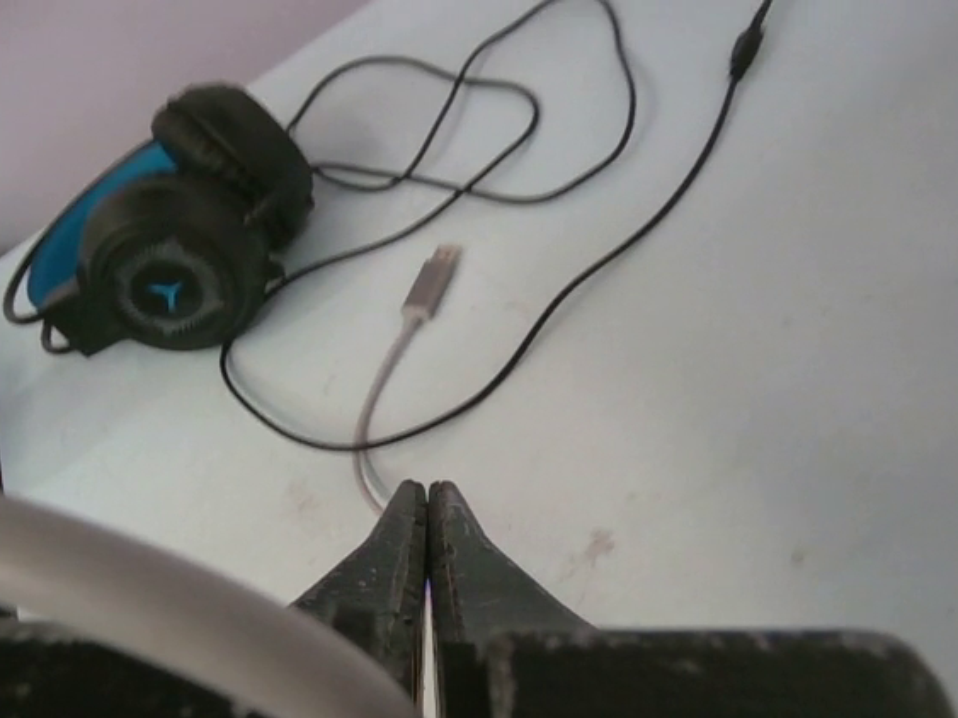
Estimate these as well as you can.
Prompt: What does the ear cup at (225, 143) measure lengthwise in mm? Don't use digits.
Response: ninety-five millimetres

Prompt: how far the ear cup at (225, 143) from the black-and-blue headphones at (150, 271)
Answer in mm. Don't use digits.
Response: eighty-three millimetres

